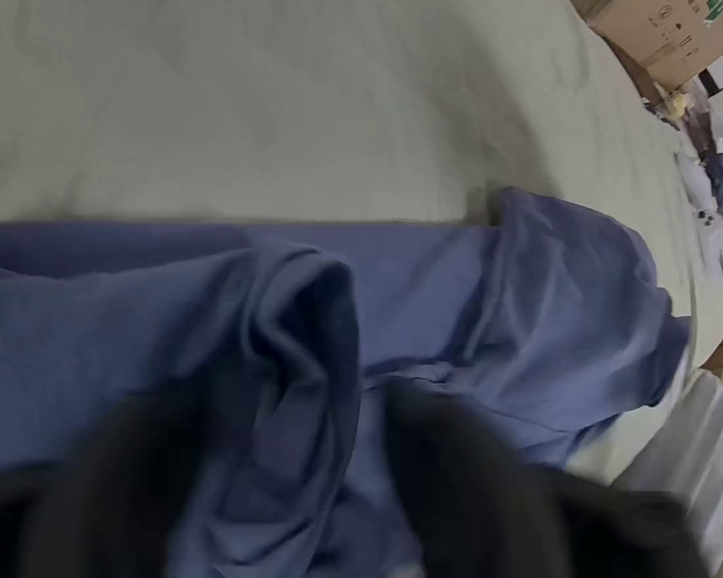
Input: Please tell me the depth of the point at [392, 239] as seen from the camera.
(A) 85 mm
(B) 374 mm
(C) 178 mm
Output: (C)
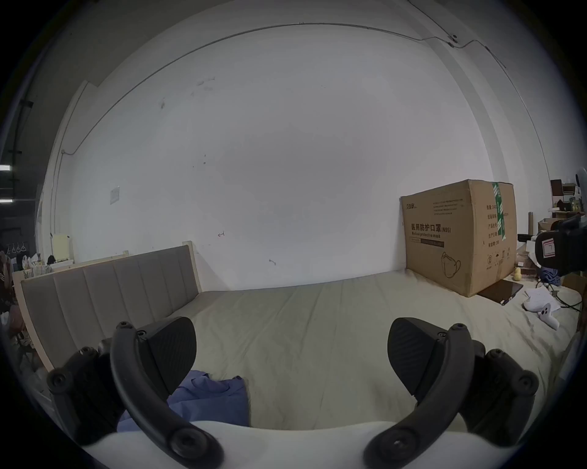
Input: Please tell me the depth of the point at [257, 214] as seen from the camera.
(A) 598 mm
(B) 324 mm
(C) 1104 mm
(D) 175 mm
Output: (C)
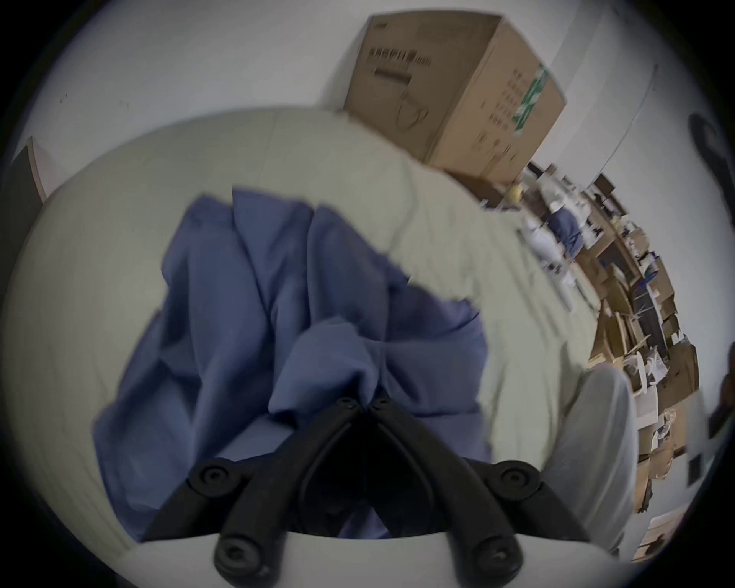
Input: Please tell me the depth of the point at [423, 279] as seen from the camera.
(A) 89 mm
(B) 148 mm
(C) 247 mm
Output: (C)
